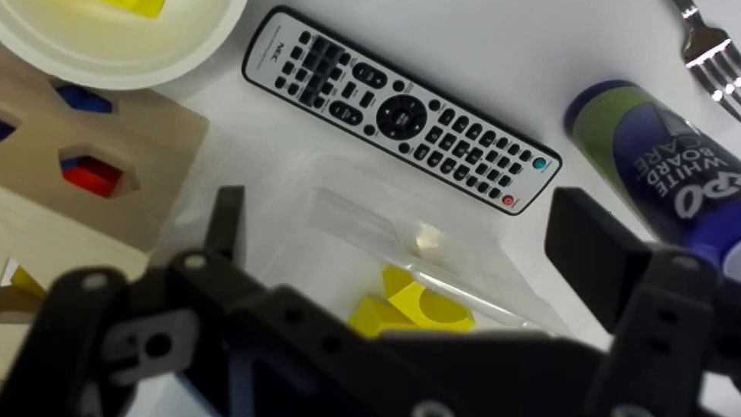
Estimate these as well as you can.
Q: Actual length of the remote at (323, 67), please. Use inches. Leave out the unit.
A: 8.1
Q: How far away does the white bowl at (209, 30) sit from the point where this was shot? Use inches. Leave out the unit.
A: 11.2
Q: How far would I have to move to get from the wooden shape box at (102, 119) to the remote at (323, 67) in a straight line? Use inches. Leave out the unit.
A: 5.0
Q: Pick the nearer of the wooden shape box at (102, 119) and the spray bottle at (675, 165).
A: spray bottle
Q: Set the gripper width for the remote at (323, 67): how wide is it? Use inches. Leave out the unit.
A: 1.9
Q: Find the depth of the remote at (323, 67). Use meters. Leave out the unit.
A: 0.325
